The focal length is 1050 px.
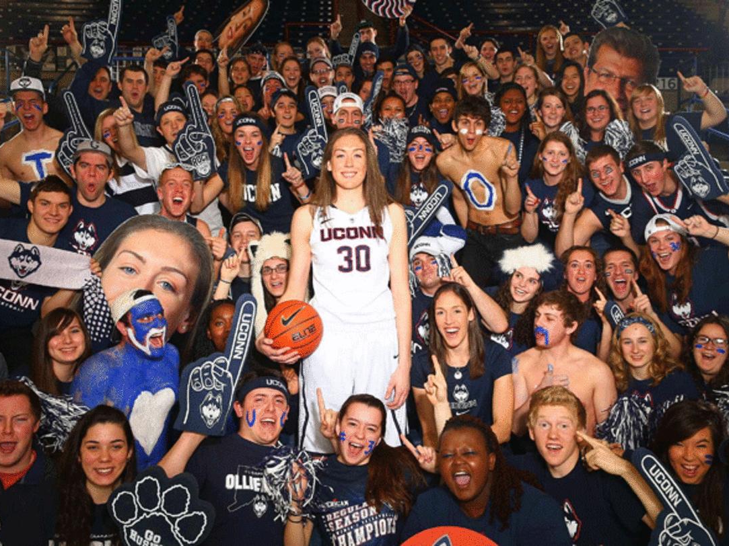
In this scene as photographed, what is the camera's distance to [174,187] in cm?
571

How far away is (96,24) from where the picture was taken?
7.37m

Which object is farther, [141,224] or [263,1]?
[263,1]

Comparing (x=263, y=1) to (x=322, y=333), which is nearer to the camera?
(x=322, y=333)

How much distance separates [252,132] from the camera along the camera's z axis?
6.25m

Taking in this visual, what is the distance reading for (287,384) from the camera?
4.96 m

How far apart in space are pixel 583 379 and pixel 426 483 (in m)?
1.08

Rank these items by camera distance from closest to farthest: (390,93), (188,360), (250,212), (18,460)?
(18,460), (188,360), (250,212), (390,93)

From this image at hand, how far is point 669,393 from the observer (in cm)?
486

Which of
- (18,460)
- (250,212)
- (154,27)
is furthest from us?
(154,27)

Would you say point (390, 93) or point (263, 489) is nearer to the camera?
point (263, 489)

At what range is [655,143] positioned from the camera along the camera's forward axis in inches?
250

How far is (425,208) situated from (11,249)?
2.14 meters

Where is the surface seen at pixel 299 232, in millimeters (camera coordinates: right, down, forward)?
(-281, -174, 4586)

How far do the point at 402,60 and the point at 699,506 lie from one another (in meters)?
9.02

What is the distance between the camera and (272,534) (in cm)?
419

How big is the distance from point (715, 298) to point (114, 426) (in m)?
3.21

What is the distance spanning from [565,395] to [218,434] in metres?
1.44

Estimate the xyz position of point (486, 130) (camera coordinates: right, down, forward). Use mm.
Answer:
(766, -899, 6600)

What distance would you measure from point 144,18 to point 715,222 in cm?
1120

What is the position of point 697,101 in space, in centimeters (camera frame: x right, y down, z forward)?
(362, -187, 1141)

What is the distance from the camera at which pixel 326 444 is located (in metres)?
4.60

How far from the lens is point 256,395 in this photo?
439cm
